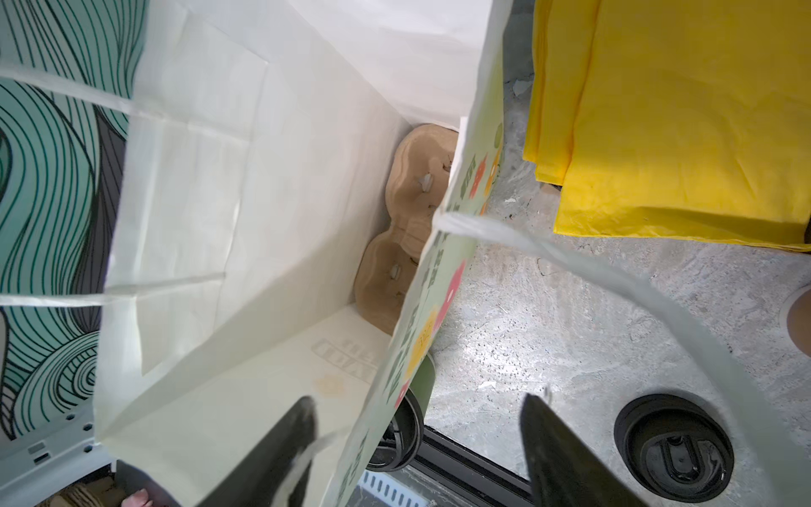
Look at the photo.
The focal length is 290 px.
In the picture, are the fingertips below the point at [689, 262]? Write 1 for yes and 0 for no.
1
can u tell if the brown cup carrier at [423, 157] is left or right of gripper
right
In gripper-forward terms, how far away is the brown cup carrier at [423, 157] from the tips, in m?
0.254 m
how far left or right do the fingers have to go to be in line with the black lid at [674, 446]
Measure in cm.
23.9 cm right
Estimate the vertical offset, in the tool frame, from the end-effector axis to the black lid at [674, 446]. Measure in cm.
18.3 cm down
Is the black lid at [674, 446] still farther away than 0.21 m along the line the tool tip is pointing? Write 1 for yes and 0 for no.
0
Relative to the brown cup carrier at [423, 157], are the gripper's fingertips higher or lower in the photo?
lower
